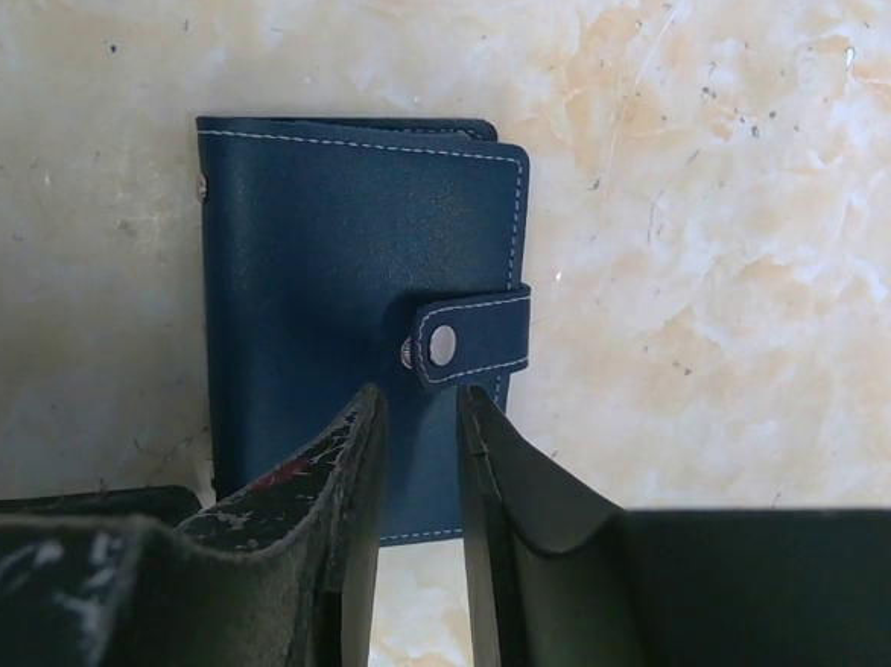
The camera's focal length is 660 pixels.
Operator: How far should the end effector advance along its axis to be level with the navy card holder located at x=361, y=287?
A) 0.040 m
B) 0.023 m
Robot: B
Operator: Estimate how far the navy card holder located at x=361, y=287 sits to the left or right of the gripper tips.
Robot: Left 0.015 m.
